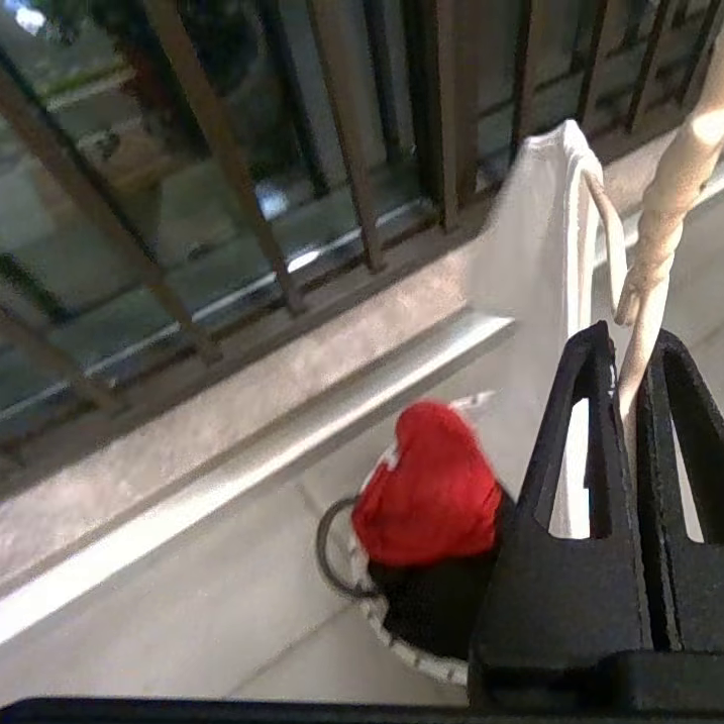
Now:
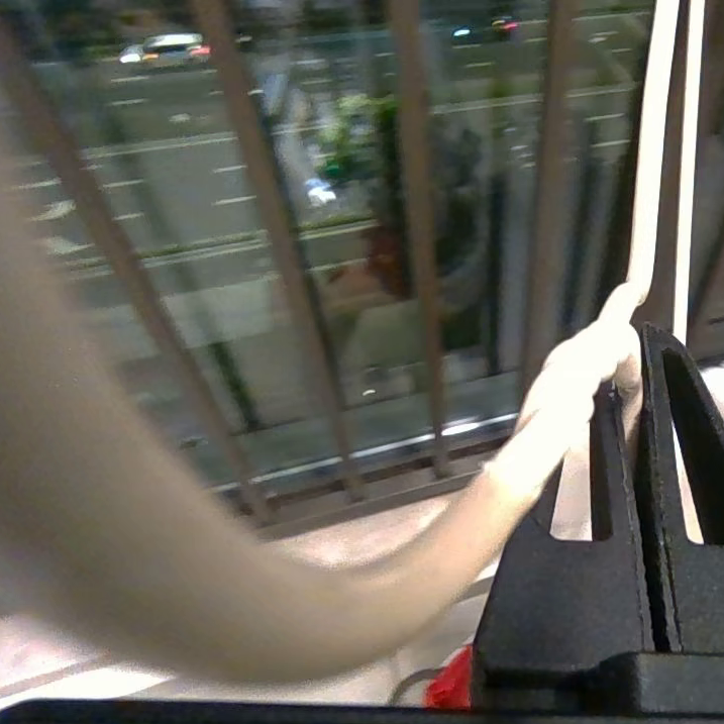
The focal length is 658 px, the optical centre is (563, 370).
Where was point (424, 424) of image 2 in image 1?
[262, 264]
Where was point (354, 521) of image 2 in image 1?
[221, 383]
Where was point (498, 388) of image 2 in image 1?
[332, 207]
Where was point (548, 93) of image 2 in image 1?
out of view
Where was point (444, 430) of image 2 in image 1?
[287, 266]
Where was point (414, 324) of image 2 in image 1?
[208, 151]
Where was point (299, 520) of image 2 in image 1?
[157, 398]
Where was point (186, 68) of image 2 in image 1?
out of view
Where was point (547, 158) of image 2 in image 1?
out of view
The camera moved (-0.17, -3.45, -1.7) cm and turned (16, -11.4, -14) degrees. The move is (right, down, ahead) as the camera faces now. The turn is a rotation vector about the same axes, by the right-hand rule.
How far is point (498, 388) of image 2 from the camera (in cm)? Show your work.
In image 1: (332, 207)
Lens distortion: small
Corrected for the turn = (332, 207) rotated by (-16, 11.4, 14) degrees = (497, 364)
Shift in y = 364 − 388 = -24 px
Pixels from centre = 364 − 370 = -6 px
Depth = (focal length × move down − pixels from centre × move ahead) ÷ shift = (658 × (-3.45) − (-6) × (-1.7)) ÷ (-24) = (-2270.1 − 10.2) ÷ (-24) = -2280.3 ÷ (-24) = 95.0 cm
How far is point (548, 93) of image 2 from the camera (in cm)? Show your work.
In image 1: out of view, so can't triangulate
Estimated depth ≈ 60.7 cm
